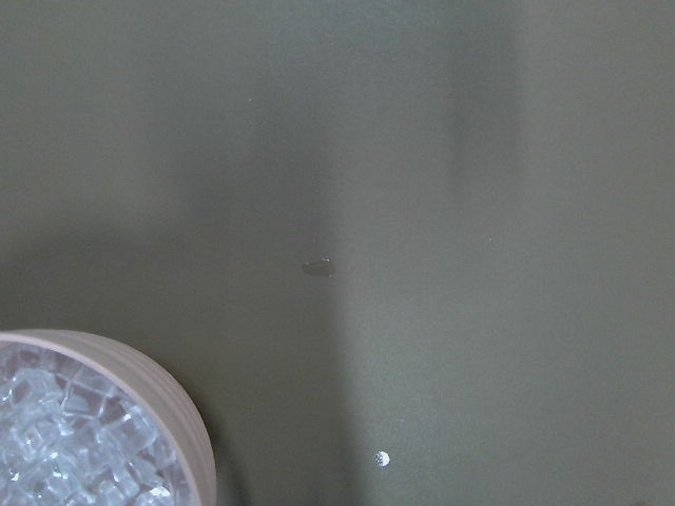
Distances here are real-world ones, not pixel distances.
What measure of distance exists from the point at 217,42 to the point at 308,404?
0.24 metres

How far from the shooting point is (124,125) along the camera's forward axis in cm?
32.0

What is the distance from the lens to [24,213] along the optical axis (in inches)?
13.10

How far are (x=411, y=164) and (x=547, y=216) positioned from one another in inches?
3.54

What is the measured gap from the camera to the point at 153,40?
31.3cm

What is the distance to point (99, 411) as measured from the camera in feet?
0.92

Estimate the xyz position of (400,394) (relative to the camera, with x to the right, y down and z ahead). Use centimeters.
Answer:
(4.1, 9.5, 32.2)

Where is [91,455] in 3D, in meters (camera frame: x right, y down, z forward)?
(-0.143, 0.118, 0.280)

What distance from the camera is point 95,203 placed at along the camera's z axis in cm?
32.7

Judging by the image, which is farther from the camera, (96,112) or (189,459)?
(96,112)

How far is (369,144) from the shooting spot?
1.008 feet

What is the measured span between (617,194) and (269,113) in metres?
0.22

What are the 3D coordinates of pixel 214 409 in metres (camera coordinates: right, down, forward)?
(-0.085, 0.109, 0.335)

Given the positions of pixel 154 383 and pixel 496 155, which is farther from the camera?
pixel 496 155

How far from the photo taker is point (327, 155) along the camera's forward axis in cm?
31.0

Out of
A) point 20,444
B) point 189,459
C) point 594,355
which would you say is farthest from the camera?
point 594,355

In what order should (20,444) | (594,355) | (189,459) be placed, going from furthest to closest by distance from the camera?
(594,355), (20,444), (189,459)

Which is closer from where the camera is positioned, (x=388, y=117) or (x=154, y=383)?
(x=154, y=383)

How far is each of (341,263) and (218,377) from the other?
0.12m

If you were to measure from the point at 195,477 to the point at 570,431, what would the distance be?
0.23m

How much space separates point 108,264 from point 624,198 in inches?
13.19

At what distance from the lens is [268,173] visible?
31.5 cm

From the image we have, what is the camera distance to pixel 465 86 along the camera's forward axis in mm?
299
